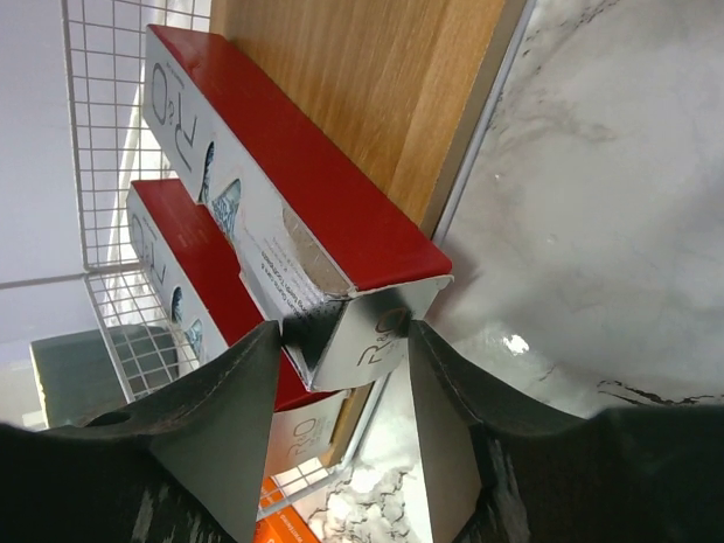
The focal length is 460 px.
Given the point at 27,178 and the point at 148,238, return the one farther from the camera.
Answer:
point at 27,178
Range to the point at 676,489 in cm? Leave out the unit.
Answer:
3.0
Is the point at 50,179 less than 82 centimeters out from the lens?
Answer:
yep
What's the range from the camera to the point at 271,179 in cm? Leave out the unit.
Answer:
14.7
